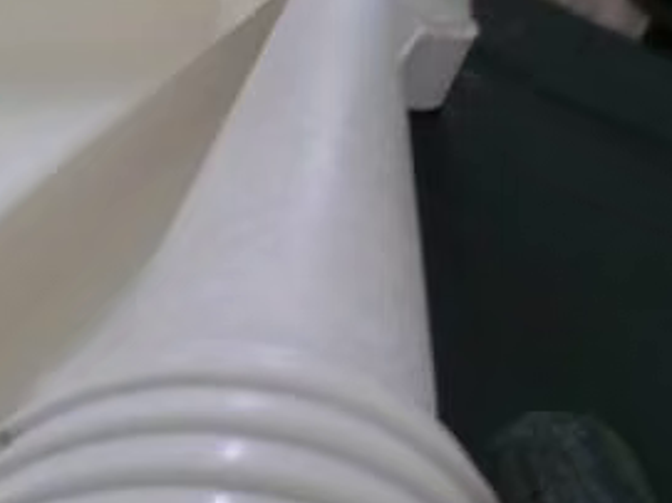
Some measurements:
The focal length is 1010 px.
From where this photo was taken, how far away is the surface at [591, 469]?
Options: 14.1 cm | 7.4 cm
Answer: 7.4 cm
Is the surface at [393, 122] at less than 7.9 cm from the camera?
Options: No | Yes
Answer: No
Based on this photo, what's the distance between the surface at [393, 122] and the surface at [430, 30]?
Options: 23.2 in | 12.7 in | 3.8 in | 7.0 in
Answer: 12.7 in
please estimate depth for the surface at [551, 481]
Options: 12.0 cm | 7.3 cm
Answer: 7.3 cm
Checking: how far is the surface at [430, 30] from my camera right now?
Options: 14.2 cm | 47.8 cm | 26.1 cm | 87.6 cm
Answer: 47.8 cm
